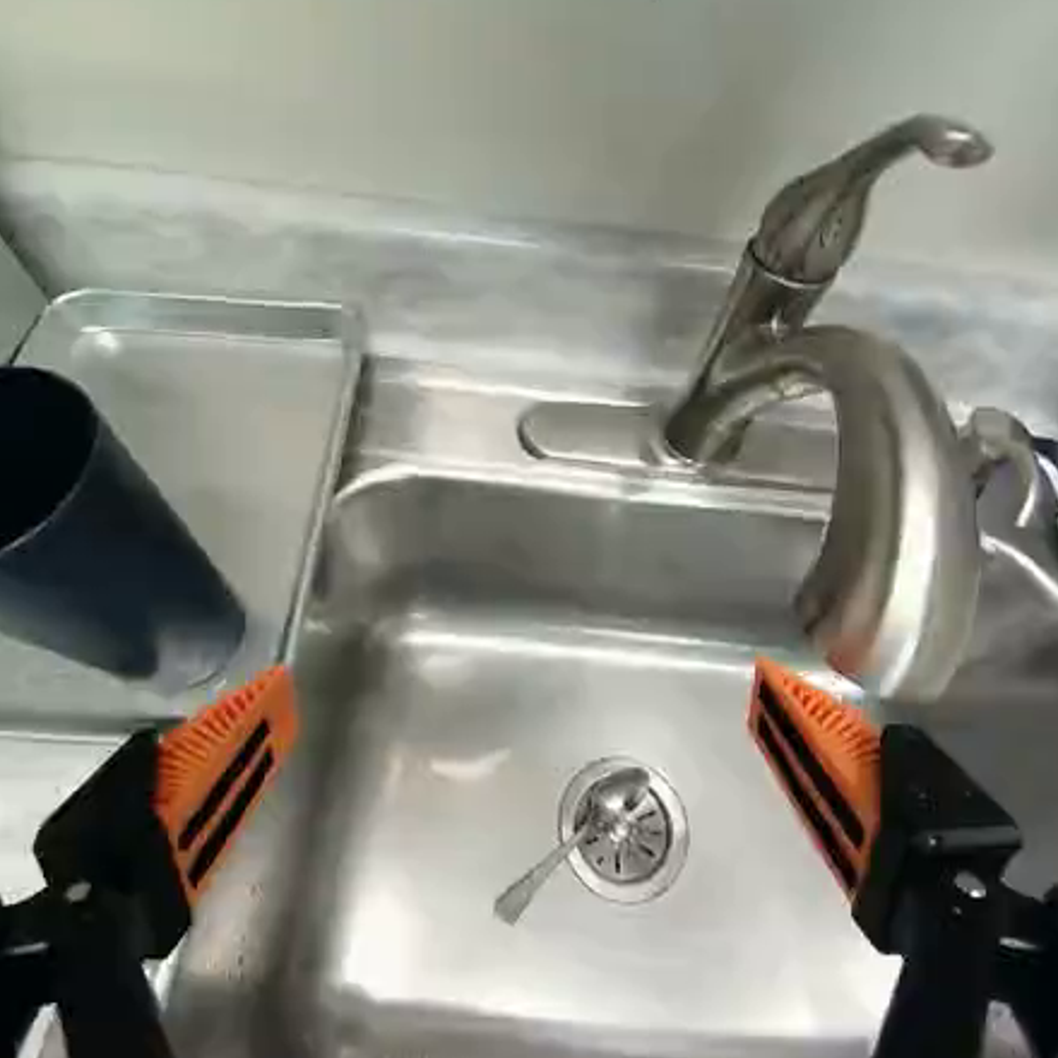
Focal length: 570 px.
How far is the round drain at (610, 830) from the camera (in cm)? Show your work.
Actual span ≈ 11.5 cm
Endpoints: (559, 830), (686, 830)
Apparent span = 686 - 559 = 127 px
Distance = focal length · actual span / apparent span = 570 · 11.5 / 127 = 51.6 cm
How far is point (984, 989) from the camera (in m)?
0.088
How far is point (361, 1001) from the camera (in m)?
0.435
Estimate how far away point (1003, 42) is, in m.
0.291
